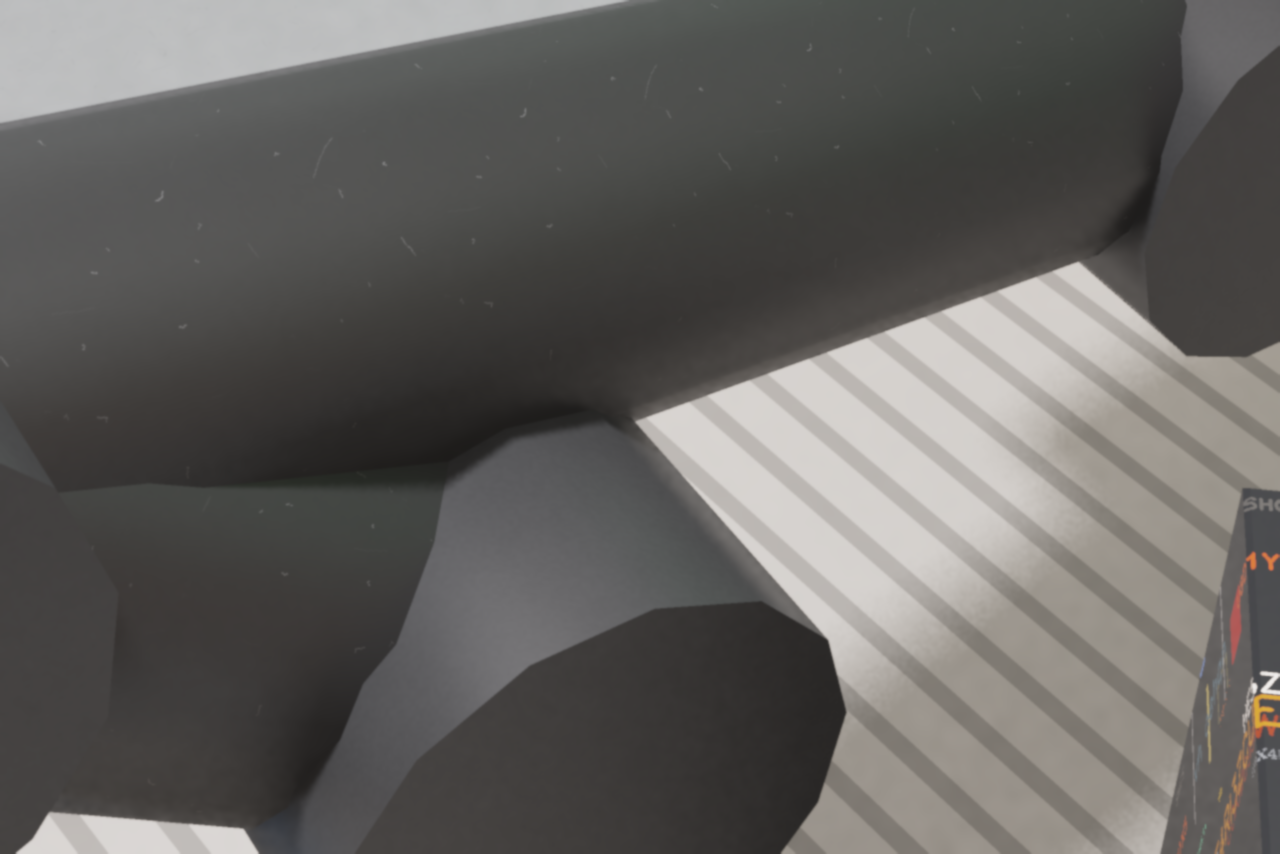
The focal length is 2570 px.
Input: If you measured straight from the point at (1254, 348) to the point at (1255, 313) with a ruler, what would you get? Use a full sentence.
Output: The straight-line distance between the point at (1254, 348) and the point at (1255, 313) is 0.9 cm.
Input: In this image, which is closer: the point at (791, 5) or the point at (1255, 313)? Use a full sentence.
Output: In the depth comparison of the point at (791, 5) and the point at (1255, 313), the closer one is the point at (791, 5).
Input: How far does the point at (853, 470) lie from the point of view of this shot? Use a full sentence.
Output: The distance between the lens and the point at (853, 470) is 64.7 cm.
Input: What's nearer the camera in this picture, the point at (1254, 348) or the point at (413, 293)? Use a full sentence.
Output: Between the point at (1254, 348) and the point at (413, 293), the one that comes first in depth is the point at (413, 293).
Input: How far into the scene is the point at (588, 201), counting from the camera? Use a full sentence.
Output: Seen from the camera, the point at (588, 201) lies at a depth of 33.1 cm.
Input: Is the camera more than 20 cm away from the point at (427, 404)? (Y/N)
Output: Y.
